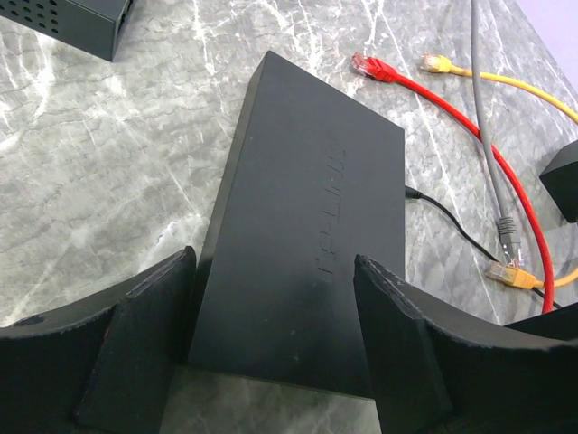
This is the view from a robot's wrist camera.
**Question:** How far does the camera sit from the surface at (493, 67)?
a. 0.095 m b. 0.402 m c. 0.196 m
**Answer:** b

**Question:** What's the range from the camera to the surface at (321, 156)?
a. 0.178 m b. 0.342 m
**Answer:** a

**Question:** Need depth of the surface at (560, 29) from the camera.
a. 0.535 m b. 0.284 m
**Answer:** a

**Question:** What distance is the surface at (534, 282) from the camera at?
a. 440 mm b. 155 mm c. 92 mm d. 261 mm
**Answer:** d

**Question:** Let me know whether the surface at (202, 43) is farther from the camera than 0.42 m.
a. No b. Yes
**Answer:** a

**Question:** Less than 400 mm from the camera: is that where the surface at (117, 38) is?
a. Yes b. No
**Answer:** a

